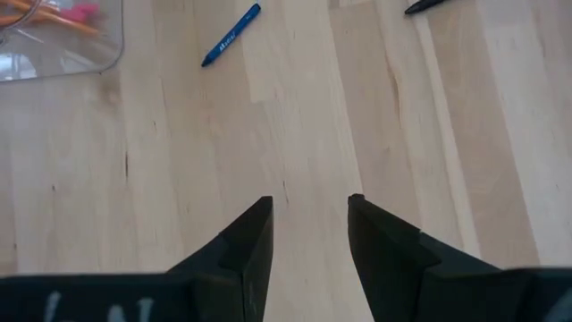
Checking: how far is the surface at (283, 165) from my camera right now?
Approx. 29cm

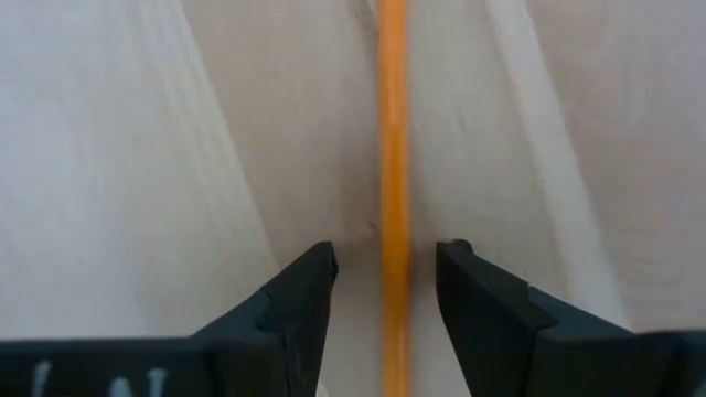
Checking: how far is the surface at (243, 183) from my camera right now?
Approx. 10cm

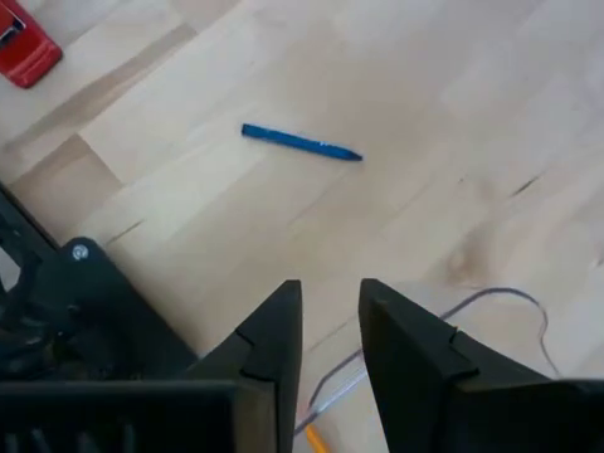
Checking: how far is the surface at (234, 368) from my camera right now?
Approx. 6cm

